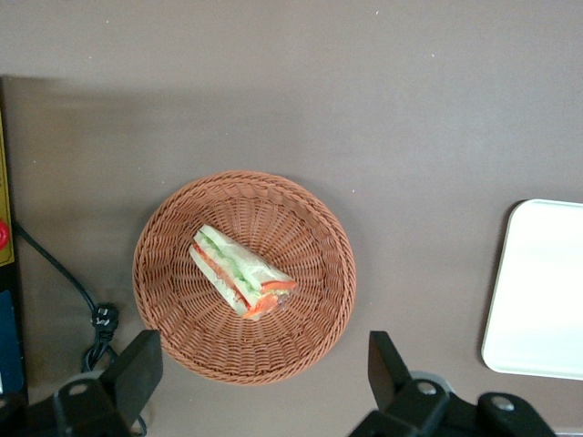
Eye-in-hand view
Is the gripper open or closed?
The gripper is open, with a wide gap between its two black fingers.
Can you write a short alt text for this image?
Top-down view of a wrapped sandwich in a round wicker basket on a grey surface, with black gripper fingers at the bottom edge.
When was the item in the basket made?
I can't tell from the photo when it was made.
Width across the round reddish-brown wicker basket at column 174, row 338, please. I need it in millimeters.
Around 293 mm, I'd say.
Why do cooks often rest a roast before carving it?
Resting helps the meat hold on to more of its juices when it is cut.
